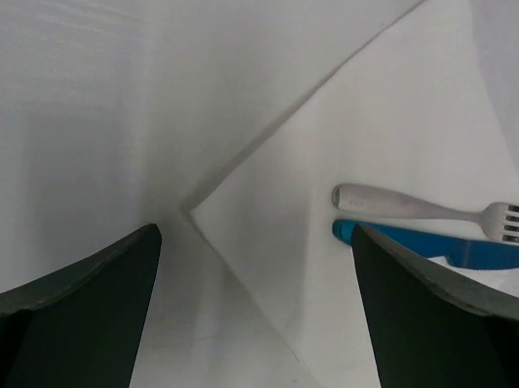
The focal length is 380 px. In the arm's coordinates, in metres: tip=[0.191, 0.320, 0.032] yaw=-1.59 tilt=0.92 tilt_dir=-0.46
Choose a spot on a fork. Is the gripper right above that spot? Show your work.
Fork: pixel (503, 220)
Where the gripper would land: (228, 227)
Error right in the image ≈ 0.217 m
Error up in the image ≈ -0.015 m
Image right, in the arm's axes = (cos(yaw), sin(yaw)) = (cos(-1.59), sin(-1.59)) = (-0.019, -1.000)
Image up, in the arm's axes = (-sin(yaw), cos(yaw)) = (1.000, -0.019)
Move = error right × image right + error up × image up = 0.217 × (-0.019, -1.000) + (-0.015) × (1.000, -0.019) = (-0.019, -0.217) m
New position = tip + move = (0.191, 0.320) + (-0.019, -0.217) = (0.172, 0.103) m
Length of the move = √((-0.019)² + (-0.217)²) = 0.218 m
Lined up (within 0.02 m)? 0.218 ≥ 0.02, so no
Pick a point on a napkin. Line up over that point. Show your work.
Napkin: pixel (403, 121)
Where the gripper would land: (228, 227)
Error right in the image ≈ 0.108 m
Error up in the image ≈ 0.051 m
Image right, in the arm's axes = (cos(yaw), sin(yaw)) = (cos(-1.59), sin(-1.59)) = (-0.019, -1.000)
Image up, in the arm's axes = (-sin(yaw), cos(yaw)) = (1.000, -0.019)
Move = error right × image right + error up × image up = 0.108 × (-0.019, -1.000) + 0.051 × (1.000, -0.019) = (0.049, -0.109) m
New position = tip + move = (0.191, 0.320) + (0.049, -0.109) = (0.240, 0.211) m
Length of the move = √(0.049² + (-0.109)²) = 0.120 m
Lined up to begin with (within 0.02 m)? 0.120 ≥ 0.02, so no
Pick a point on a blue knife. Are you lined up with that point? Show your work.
Blue knife: pixel (464, 254)
Where the gripper would land: (228, 227)
Error right in the image ≈ 0.169 m
Error up in the image ≈ -0.033 m
Image right, in the arm's axes = (cos(yaw), sin(yaw)) = (cos(-1.59), sin(-1.59)) = (-0.019, -1.000)
Image up, in the arm's axes = (-sin(yaw), cos(yaw)) = (1.000, -0.019)
Move = error right × image right + error up × image up = 0.169 × (-0.019, -1.000) + (-0.033) × (1.000, -0.019) = (-0.036, -0.168) m
New position = tip + move = (0.191, 0.320) + (-0.036, -0.168) = (0.155, 0.152) m
Length of the move = √((-0.036)² + (-0.168)²) = 0.172 m
Lined up (within 0.02 m)? 0.172 ≥ 0.02, so no
